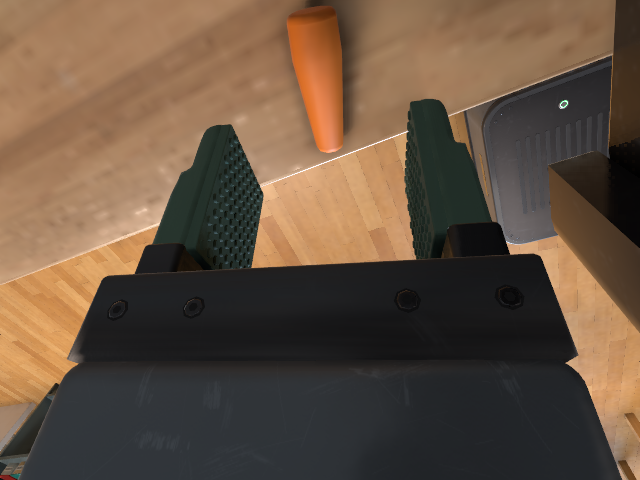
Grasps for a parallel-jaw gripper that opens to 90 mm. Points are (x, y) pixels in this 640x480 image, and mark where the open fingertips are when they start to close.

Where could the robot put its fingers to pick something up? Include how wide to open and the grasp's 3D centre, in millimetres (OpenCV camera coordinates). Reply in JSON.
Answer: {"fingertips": [[282, 87], [364, 81]], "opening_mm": 44, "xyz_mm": [1, -84, 182]}

